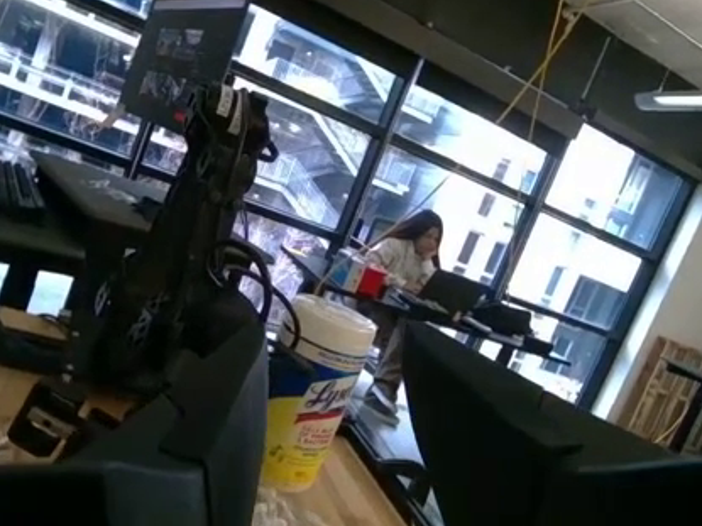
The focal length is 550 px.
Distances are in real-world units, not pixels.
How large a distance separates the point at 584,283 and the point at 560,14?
7.396 ft

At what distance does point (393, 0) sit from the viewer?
11.695 feet

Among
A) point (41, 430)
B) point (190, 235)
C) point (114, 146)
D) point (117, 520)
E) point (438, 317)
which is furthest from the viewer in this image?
point (114, 146)

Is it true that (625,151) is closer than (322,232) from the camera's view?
No

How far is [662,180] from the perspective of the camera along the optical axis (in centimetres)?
503.6

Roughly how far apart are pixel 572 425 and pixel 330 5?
376.0 cm

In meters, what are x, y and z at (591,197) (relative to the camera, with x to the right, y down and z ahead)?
(1.995, -0.559, 4.805)

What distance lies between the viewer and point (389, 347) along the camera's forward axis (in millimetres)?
3187

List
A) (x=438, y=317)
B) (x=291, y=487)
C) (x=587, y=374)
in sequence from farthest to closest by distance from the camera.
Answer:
(x=587, y=374), (x=438, y=317), (x=291, y=487)

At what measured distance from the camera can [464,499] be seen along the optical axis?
0.08 metres

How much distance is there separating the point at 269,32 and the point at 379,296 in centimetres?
193.8

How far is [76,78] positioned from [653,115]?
14.403 feet

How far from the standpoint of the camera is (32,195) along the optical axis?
1053 mm

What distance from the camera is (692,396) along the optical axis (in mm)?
3595

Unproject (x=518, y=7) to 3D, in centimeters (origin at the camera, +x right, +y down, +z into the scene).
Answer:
(116.6, -180.2, 393.2)

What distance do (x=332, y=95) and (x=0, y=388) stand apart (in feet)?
11.26

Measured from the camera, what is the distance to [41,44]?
300.9 centimetres

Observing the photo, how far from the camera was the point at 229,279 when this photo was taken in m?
0.49

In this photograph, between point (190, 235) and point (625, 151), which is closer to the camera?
point (190, 235)

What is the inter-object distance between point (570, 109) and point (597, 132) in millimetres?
455

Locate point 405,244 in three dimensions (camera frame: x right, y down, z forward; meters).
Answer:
(0.313, -0.114, 3.340)

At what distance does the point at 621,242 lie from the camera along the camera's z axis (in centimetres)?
505.7

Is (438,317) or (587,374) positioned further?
(587,374)
